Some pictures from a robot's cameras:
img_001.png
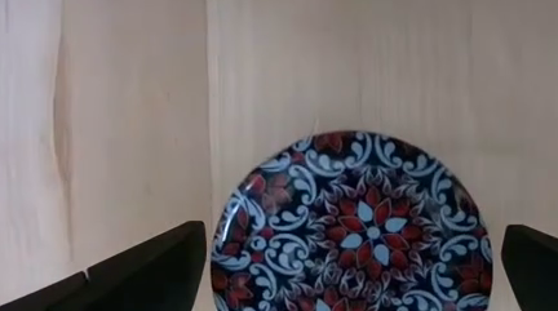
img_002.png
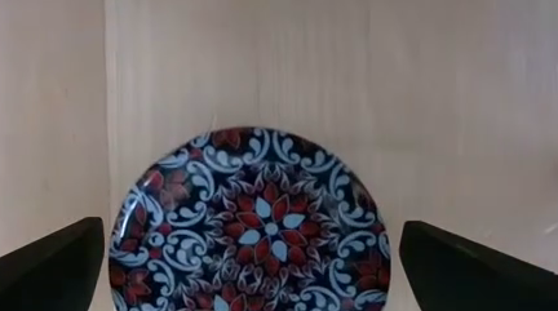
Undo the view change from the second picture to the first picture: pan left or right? Right.
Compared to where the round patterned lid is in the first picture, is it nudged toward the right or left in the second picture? Left.
